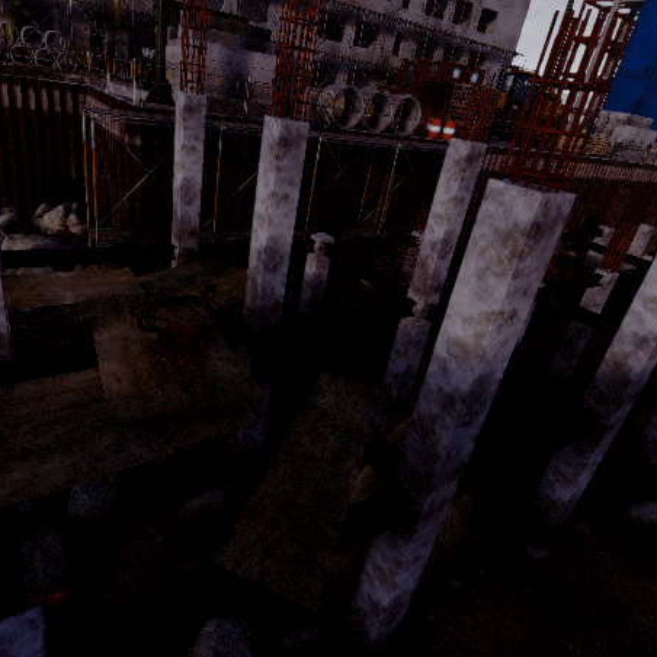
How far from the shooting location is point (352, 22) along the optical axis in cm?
4220

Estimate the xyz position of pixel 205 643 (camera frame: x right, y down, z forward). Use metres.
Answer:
(-1.92, 4.84, 7.21)

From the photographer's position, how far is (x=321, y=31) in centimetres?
4897

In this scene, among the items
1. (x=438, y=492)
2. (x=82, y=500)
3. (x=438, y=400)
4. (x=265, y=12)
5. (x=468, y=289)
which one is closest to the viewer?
(x=468, y=289)

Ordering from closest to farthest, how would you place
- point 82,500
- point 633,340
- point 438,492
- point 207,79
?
point 438,492, point 633,340, point 82,500, point 207,79

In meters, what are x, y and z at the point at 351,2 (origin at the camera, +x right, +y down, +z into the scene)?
(1.93, -29.46, 41.24)

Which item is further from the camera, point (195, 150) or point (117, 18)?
point (117, 18)

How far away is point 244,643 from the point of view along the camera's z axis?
726cm

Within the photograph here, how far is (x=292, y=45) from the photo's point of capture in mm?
7429

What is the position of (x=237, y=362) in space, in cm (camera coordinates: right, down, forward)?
(-167, 61, 837)

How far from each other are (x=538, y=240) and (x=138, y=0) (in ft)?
128

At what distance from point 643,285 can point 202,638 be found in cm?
936

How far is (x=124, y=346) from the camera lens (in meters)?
8.13

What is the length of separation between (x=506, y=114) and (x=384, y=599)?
103 ft

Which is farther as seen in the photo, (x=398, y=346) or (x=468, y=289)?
(x=398, y=346)

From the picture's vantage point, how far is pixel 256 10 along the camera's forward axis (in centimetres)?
3993

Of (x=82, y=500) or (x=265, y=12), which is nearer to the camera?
(x=82, y=500)

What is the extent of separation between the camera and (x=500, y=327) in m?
5.22

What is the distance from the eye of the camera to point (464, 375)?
18.0 ft

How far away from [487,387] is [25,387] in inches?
260

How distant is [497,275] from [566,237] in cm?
2272

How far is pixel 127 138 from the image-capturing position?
15172mm

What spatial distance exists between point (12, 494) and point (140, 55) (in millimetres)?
32537
